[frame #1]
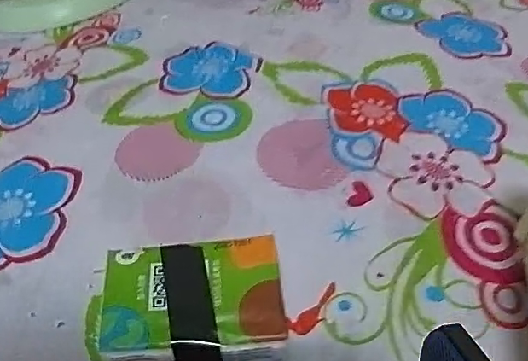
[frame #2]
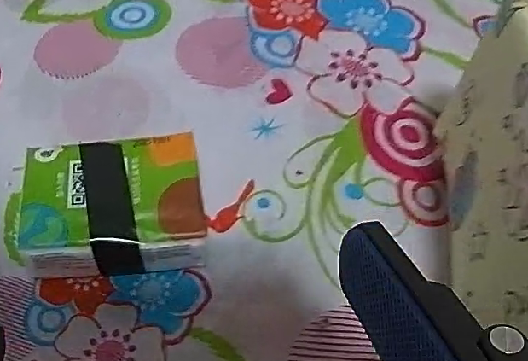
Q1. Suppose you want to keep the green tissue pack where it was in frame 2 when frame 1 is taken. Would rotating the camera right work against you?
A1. No.

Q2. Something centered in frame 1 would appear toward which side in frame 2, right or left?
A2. Left.

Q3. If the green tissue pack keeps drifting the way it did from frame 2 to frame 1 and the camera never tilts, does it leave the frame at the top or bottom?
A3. Bottom.

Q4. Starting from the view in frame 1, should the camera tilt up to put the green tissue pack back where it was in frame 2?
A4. No.

